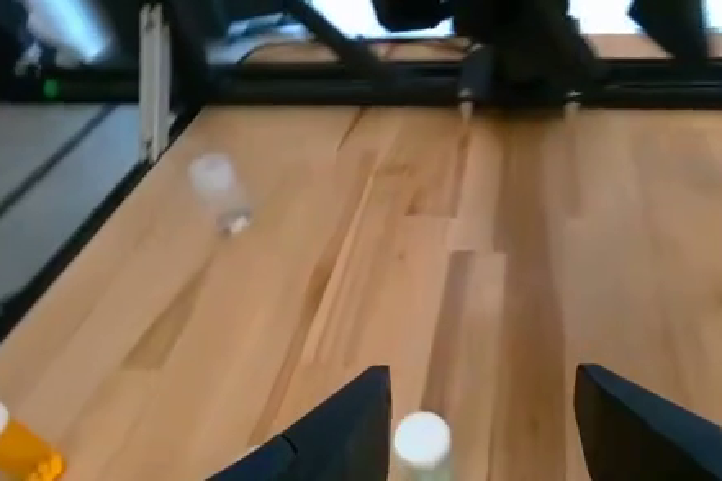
| the white cap seen at (421, 434) from fingertips, gripper axes (centimetres) | 1.9 left, 9.0 down and 11.2 forward |
| the white-capped bottle seen at (213, 179) forward distance from tips along the gripper's axis (centimetres) | 32.8 |
| the white-capped bottle seen at (213, 179) left or right of hand | left |
